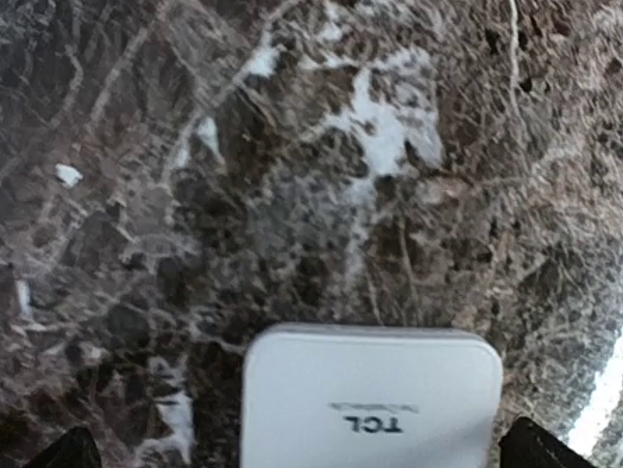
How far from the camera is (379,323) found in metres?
0.113

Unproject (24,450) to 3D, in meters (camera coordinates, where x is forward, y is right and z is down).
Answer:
(0.118, -0.086, 0.068)

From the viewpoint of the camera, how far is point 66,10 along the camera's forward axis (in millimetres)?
118

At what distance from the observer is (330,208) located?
0.113 m

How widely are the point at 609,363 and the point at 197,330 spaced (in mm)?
109

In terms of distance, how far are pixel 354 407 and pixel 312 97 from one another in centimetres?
7.2

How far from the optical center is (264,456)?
0.097 m

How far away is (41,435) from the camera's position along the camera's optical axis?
11.8 centimetres

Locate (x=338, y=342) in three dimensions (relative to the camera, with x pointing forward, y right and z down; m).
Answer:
(0.097, 0.006, 0.022)

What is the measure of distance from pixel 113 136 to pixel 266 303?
5.9cm

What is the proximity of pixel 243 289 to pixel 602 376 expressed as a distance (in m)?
0.098

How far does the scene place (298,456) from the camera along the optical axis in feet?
0.318

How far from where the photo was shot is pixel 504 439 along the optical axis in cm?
9.7

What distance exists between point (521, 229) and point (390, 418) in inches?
2.16

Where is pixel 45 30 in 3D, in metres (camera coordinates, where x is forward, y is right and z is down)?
(0.118, -0.079, -0.060)

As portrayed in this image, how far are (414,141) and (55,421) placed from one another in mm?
124

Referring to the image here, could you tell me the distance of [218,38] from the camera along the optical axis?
0.378ft

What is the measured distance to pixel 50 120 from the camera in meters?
0.118
